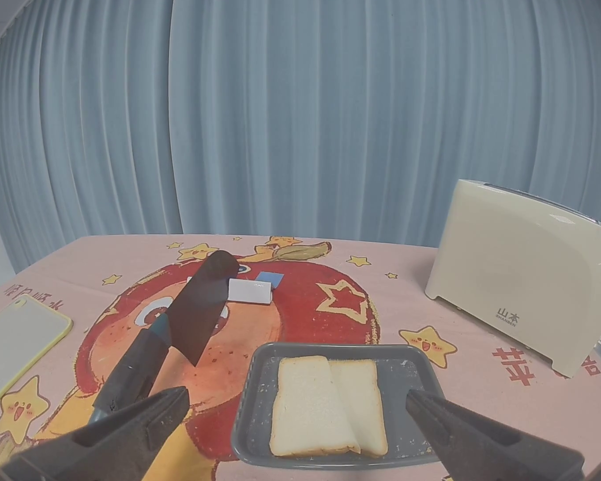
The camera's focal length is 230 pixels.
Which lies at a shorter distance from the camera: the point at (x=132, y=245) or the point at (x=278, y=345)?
point at (x=278, y=345)
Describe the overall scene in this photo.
A table with a pink, cartoon-patterned cloth holds several items, including a grey tray of sliced bread and a cream toaster. A dark-bladed tool with a black handle is on the left, near a small white and blue object. Dark gripper fingers reach in from the bottom corners, and a blue-grey curtain hangs behind the table.
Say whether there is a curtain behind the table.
Yes, there is.
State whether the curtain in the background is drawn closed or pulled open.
The curtain is drawn closed.
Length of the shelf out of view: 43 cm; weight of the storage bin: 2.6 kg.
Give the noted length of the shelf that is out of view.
43 cm
